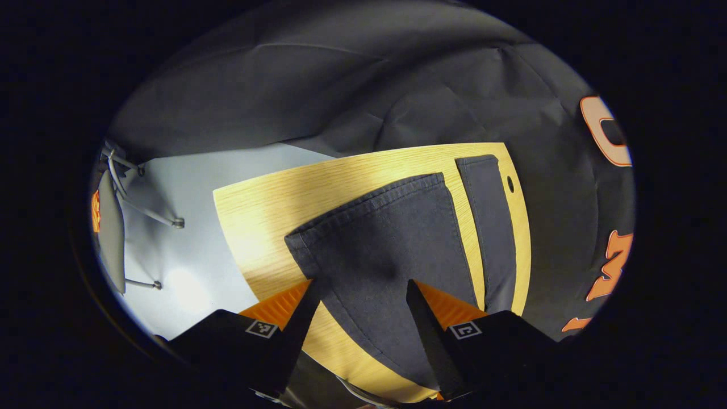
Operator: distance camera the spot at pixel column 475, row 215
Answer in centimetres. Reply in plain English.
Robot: From where the picture was taken, the spot at pixel column 475, row 215 is about 26.0 cm away.
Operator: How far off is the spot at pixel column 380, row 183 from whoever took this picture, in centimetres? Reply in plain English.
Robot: The range from the camera to the spot at pixel column 380, row 183 is 17.7 cm.
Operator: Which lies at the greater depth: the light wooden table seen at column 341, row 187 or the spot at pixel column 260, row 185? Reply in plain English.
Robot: Between the light wooden table seen at column 341, row 187 and the spot at pixel column 260, row 185, the object deeper in the scene is the light wooden table seen at column 341, row 187.
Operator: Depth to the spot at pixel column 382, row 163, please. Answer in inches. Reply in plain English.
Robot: Along the camera's viewing axis, the spot at pixel column 382, row 163 is 7.2 in out.
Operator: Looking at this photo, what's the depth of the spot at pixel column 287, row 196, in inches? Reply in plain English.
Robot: The range from the camera to the spot at pixel column 287, row 196 is 5.3 in.
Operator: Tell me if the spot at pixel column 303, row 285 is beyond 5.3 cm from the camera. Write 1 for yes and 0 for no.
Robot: 1
